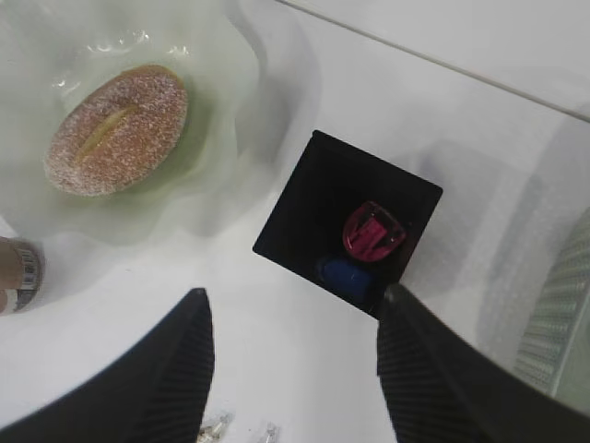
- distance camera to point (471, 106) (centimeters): 33.6
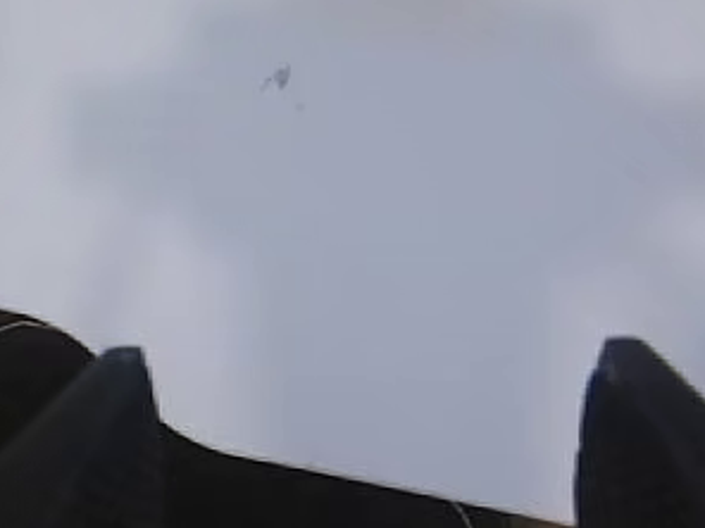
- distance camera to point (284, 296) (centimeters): 30.5
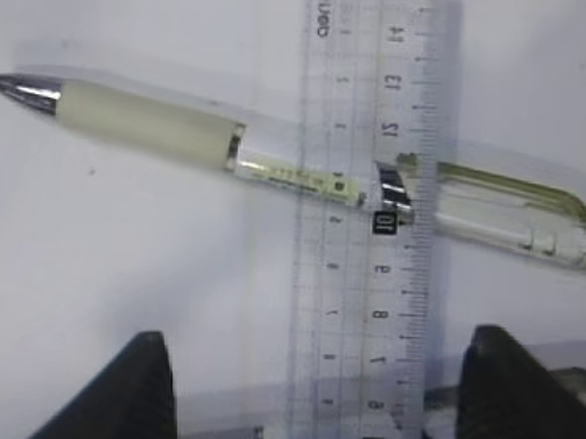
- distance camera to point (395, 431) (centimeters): 17.7
